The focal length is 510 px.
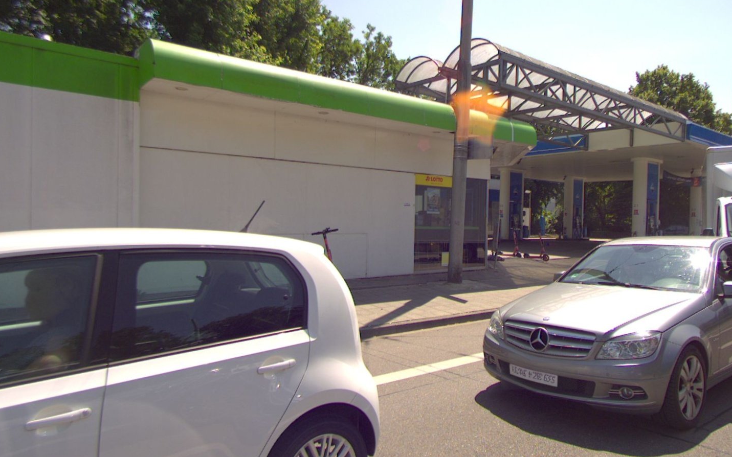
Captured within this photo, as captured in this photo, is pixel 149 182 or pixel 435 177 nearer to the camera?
pixel 149 182

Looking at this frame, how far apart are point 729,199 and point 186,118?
10125mm

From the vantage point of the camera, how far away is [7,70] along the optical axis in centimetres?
746

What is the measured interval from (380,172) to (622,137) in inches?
621

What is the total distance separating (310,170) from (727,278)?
7.62m

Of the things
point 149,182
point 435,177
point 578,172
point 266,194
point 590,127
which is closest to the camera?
point 149,182

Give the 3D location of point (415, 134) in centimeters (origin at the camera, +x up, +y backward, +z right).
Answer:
(218, -1218, 121)

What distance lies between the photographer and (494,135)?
12126 mm

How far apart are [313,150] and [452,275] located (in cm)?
411

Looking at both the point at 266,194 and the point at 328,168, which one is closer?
the point at 266,194

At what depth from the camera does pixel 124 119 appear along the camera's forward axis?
8.34m

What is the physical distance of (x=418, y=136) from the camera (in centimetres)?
1222

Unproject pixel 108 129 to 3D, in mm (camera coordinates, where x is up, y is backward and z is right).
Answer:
(1494, -8204, -4008)

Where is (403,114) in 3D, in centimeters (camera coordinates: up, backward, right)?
(227, -1045, 78)

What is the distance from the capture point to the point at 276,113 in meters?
10.1

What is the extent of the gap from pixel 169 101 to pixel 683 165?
3044 centimetres

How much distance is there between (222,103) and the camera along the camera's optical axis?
9.47 metres

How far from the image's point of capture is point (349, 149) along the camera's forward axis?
36.3 feet

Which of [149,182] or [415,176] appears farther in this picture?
[415,176]

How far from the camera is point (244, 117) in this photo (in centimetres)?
971

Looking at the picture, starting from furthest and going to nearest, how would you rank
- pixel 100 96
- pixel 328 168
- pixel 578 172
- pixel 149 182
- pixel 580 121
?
pixel 578 172
pixel 580 121
pixel 328 168
pixel 149 182
pixel 100 96

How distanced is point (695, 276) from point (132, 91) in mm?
8296

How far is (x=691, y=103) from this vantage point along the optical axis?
151 feet
